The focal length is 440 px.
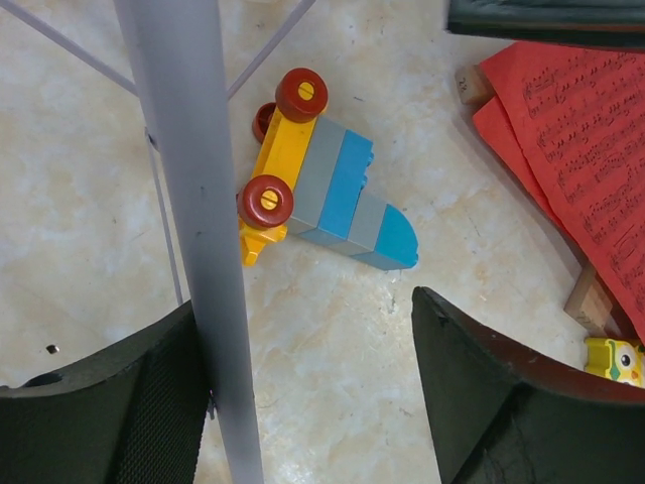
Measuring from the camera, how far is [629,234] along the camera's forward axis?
0.34 m

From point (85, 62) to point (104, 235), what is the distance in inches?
4.28

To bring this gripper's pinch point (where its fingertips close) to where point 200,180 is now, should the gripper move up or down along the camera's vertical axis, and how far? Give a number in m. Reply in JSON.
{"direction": "up", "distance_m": 0.030}

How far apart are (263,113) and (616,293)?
0.907 ft

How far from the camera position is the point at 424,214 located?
0.31 meters

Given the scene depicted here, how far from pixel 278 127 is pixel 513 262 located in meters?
0.20

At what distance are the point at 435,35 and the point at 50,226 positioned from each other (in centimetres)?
30.0

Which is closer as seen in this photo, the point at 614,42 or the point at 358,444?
the point at 614,42

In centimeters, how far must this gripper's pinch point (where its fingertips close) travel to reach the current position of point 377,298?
14.6

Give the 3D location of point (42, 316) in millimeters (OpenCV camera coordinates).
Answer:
(-154, 41, 235)

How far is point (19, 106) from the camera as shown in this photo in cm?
24.8

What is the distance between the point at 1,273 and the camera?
23.3 centimetres

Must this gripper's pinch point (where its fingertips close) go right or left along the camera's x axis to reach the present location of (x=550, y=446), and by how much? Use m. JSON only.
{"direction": "right", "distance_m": 0.034}

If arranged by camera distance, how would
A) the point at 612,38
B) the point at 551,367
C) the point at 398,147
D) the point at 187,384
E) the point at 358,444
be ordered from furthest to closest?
the point at 398,147
the point at 358,444
the point at 612,38
the point at 187,384
the point at 551,367

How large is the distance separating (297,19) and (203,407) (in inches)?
10.76

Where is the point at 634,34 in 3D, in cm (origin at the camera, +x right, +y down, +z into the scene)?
(9.9, -6.6, 13.8)

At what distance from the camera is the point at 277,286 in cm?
27.2

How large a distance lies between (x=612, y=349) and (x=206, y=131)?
34.4 cm

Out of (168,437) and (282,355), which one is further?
(282,355)

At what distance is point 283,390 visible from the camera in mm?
263

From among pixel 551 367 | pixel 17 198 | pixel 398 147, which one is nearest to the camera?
pixel 551 367

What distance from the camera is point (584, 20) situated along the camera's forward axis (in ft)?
0.42

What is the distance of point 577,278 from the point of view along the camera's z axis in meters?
0.34

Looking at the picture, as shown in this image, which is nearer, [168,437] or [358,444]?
[168,437]

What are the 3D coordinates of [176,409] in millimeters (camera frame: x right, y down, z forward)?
(-33, 38, 99)

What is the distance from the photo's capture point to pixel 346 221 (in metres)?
0.25

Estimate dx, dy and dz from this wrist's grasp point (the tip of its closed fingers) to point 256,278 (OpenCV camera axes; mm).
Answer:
(-39, 3, 120)
